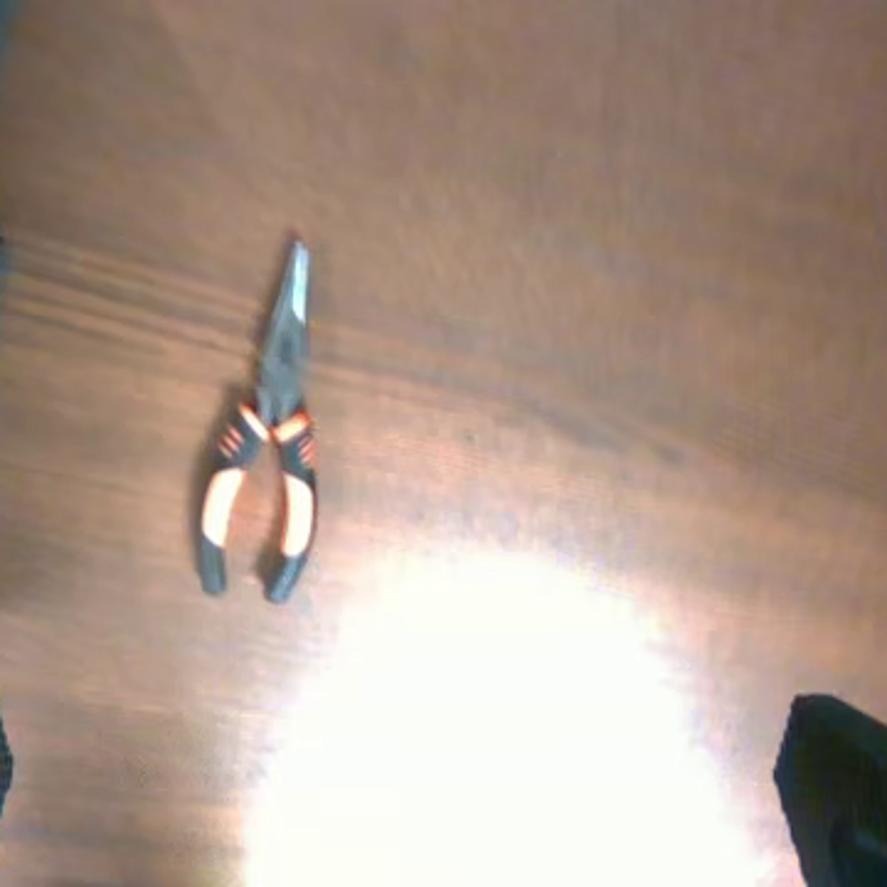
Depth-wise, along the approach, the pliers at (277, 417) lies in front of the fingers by 10.6 in.
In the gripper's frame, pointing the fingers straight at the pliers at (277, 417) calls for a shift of 2.2 in to the left and 2.9 in down.
